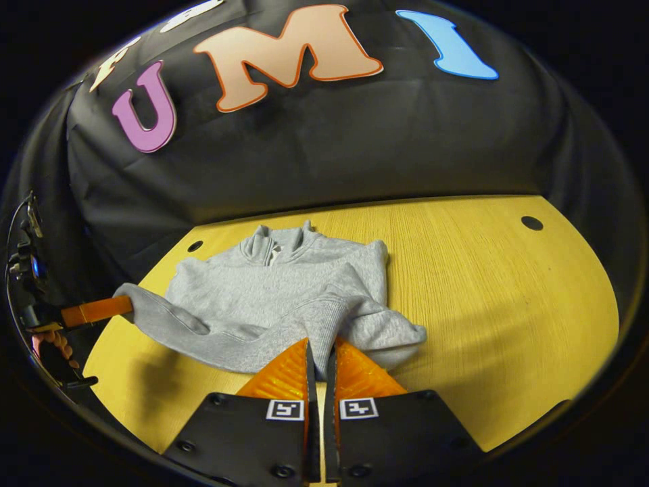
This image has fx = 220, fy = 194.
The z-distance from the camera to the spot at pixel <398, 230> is 0.375 meters.
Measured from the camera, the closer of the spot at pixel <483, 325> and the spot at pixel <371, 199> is the spot at pixel <483, 325>.
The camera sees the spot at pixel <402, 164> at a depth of 0.403 meters.
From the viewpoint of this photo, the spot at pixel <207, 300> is 0.297 meters away.
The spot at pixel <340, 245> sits 0.351 meters from the camera.
